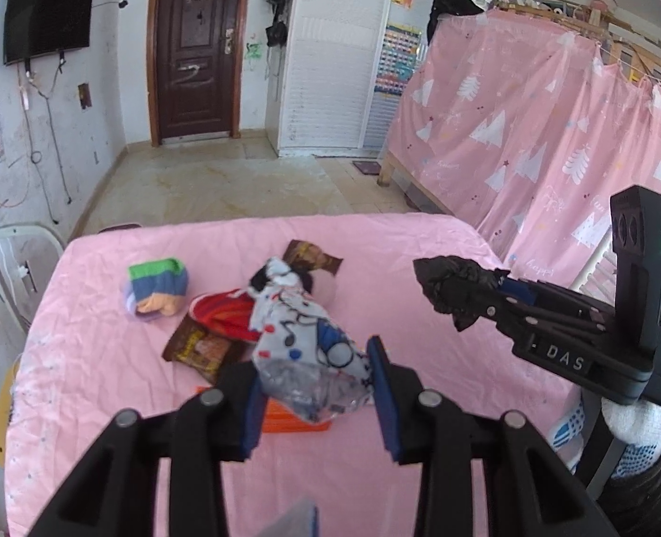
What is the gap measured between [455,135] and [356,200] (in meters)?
0.806

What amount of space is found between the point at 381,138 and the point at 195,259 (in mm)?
2616

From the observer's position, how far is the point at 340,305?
273mm

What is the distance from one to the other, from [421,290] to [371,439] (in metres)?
0.170

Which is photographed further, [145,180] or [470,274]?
[145,180]

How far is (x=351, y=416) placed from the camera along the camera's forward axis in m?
0.193

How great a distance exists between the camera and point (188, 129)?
234.6 centimetres

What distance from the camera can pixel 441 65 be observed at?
1.424 metres

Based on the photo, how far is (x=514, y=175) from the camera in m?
1.161

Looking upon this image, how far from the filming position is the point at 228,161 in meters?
2.152

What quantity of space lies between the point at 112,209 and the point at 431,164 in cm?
207.2

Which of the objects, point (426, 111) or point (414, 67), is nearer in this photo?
point (426, 111)

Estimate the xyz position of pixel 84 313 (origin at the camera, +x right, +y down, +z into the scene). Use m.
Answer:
(-0.236, 0.042, 0.204)

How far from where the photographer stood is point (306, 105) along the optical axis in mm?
2086

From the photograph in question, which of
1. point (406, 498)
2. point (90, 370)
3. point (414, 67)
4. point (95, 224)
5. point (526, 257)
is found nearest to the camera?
point (406, 498)

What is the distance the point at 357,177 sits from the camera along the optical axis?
2220 millimetres

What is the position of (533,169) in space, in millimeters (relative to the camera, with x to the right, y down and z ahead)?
(951, -468, 1066)
